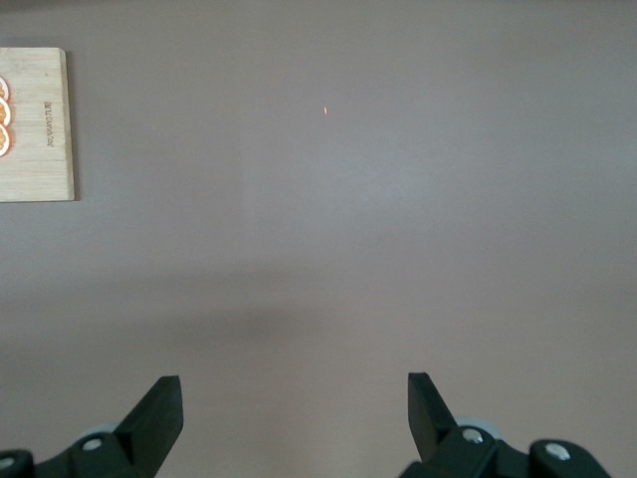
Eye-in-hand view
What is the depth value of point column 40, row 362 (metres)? 0.645 m.
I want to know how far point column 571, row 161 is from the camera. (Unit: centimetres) 63.8 cm.
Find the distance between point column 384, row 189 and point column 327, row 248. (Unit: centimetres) 13.5 cm.
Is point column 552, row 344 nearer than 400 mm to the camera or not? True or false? False.
